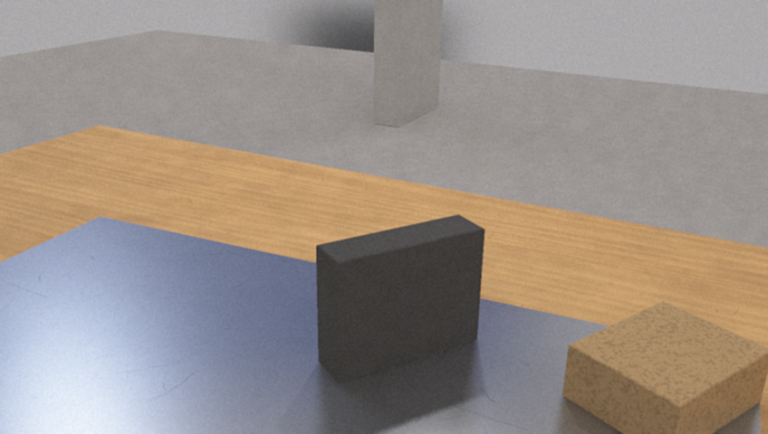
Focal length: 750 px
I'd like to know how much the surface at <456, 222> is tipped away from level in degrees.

0

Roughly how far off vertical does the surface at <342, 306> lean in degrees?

0

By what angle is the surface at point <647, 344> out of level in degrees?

0

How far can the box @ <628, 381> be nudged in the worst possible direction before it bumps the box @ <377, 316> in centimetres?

7.8

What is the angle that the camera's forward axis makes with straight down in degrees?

68

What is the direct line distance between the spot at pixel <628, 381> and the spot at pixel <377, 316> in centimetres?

15.2

